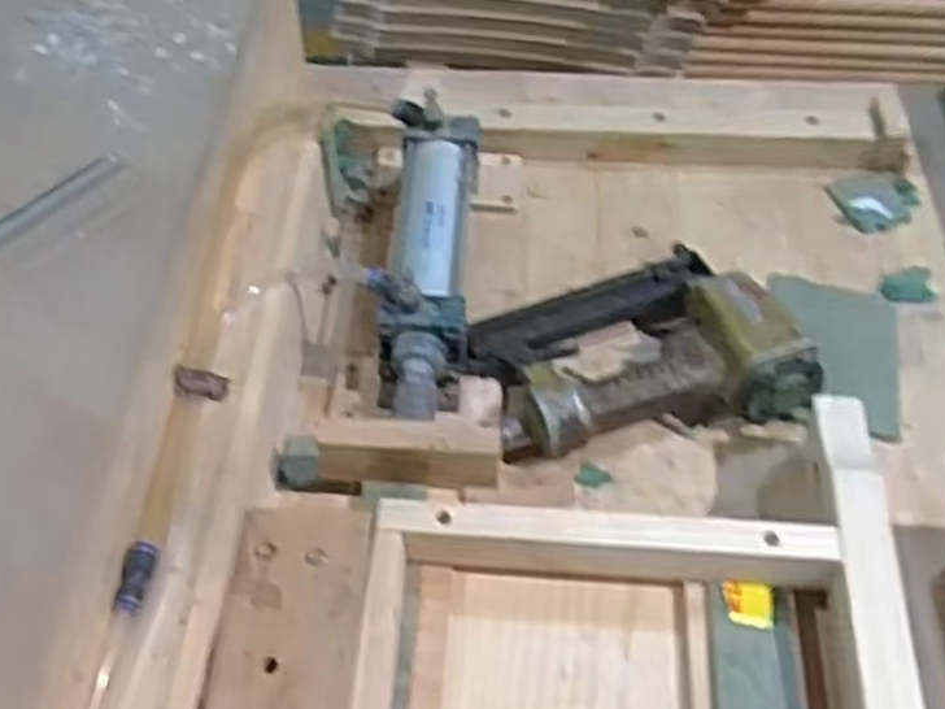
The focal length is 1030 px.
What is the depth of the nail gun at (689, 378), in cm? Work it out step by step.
Edge pixels: (469, 371), (795, 320)
Actual size ≈ 23.2 cm
Size in pixels = √((795 − 469)² + (371 − 320)²) = 330 px
Depth = focal length × actual size / size in pixels = 1030 × 23.2 / 330 = 72.4 cm
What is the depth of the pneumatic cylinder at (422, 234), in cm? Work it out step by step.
Edge pixels: (431, 89), (406, 418)
Actual size ≈ 24.4 cm
Size in pixels = √((431 − 406)² + (418 − 89)²) = 330 px
Depth = focal length × actual size / size in pixels = 1030 × 24.4 / 330 = 76.2 cm
